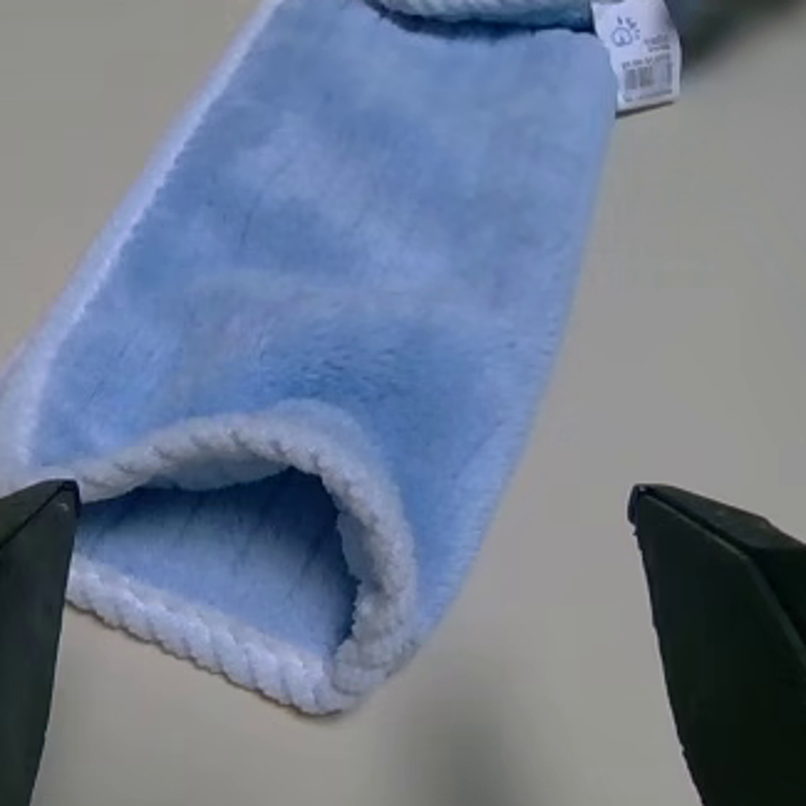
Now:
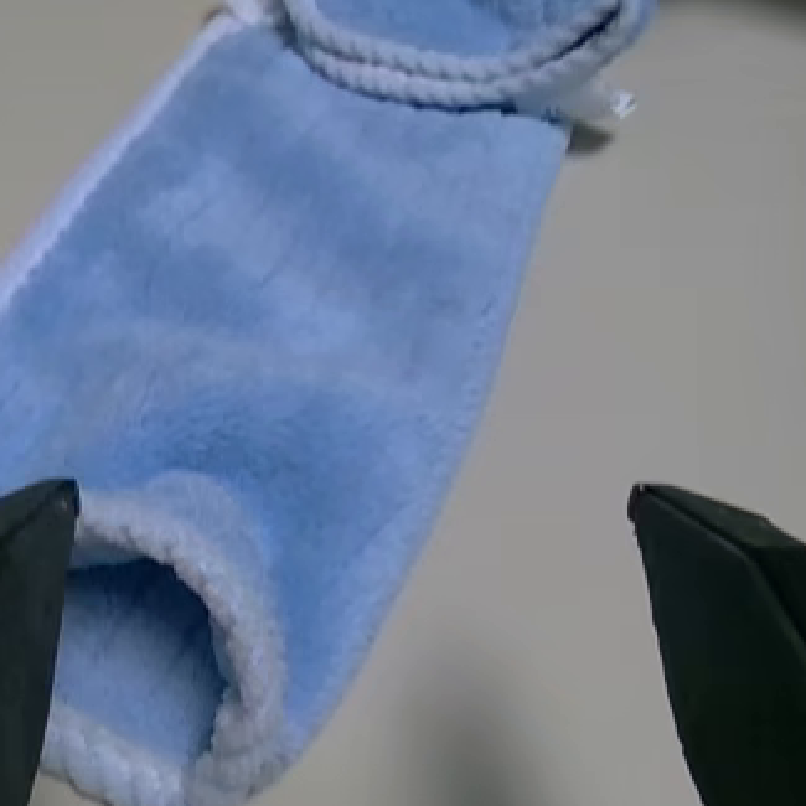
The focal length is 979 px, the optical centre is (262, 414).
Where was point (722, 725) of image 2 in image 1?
on the gripper
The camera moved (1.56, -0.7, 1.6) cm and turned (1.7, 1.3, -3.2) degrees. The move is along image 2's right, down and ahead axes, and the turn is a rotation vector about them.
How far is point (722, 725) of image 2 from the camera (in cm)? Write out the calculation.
Same point in image 1: it moves with the camera, so can't triangulate
Depth by eye ~ 9.3 cm
